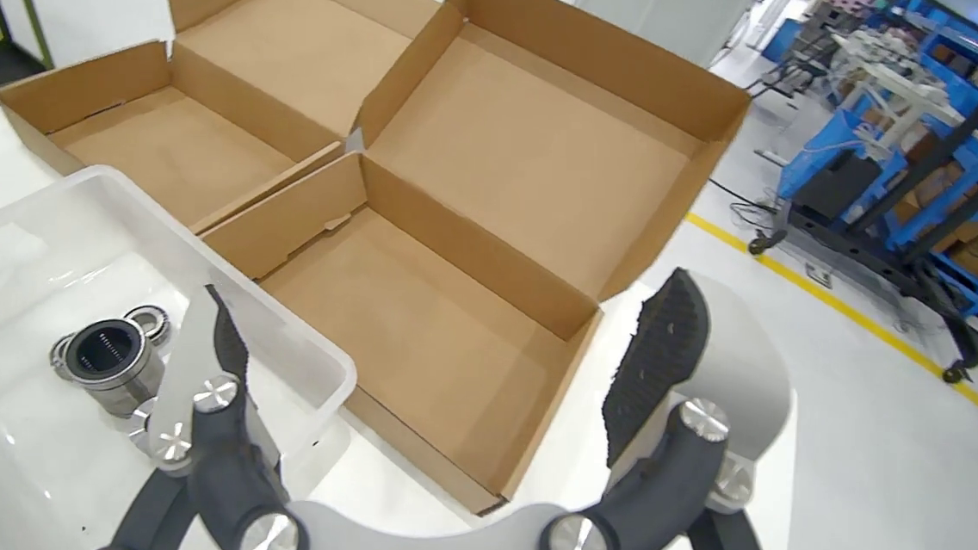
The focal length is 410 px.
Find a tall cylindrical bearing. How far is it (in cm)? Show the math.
Location: (106, 348)
Endpoints: (86, 327), (143, 401)
Apparent span = sqrt((143 - 86)^2 + (401 - 327)^2) = 93 px
Physical span ≈ 6.7 cm
Depth = focal length * physical span / apparent span = 410 * 6.7 / 93 = 29.5 cm
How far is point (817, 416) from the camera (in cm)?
118.6
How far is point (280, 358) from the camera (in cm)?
34.0
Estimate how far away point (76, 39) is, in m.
1.542
